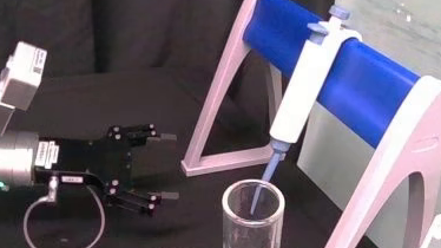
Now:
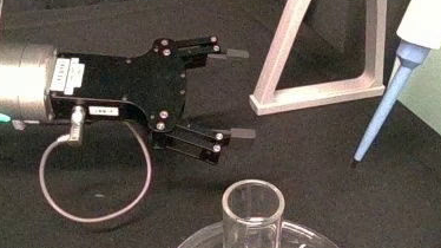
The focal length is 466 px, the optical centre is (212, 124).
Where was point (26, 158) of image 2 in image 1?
[5, 210]
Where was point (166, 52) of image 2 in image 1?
[118, 136]
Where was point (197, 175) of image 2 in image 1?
[138, 224]
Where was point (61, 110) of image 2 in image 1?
[41, 179]
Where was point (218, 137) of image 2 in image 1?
[152, 198]
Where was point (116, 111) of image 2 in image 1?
[80, 179]
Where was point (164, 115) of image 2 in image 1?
[115, 183]
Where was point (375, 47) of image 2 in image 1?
hidden
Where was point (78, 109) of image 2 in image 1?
[54, 178]
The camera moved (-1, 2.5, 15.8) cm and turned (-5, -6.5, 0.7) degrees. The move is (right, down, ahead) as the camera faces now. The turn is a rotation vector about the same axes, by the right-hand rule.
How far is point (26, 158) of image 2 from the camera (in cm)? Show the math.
In image 1: (5, 210)
Lens distortion: small
Corrected for the turn = (5, 210) rotated by (5, 6.5, -0.7) degrees = (68, 168)
Disparity in x = 68 − 26 = 42 px
Pixels from centre = 68 − 212 = -144 px
Depth = (focal length × move right − pixels from centre × move ahead) ÷ disparity = (466 × (-1) − (-144) × 15.8) ÷ 42 = (-466 − (-2275.2)) ÷ 42 = 1809.2 ÷ 42 = 43.1 cm
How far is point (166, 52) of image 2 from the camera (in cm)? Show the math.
In image 1: (118, 136)
Lens distortion: small
Corrected for the turn = (118, 136) rotated by (5, 6.5, -0.7) degrees = (172, 96)
Disparity in y = 96 − 52 = 44 px
Pixels from centre = 96 − 124 = -28 px
Depth = (focal length × move down − pixels from centre × move ahead) ÷ disparity = (466 × 2.5 − (-28) × 15.8) ÷ 44 = (1165 − (-442.4)) ÷ 44 = 1607.4 ÷ 44 = 36.5 cm
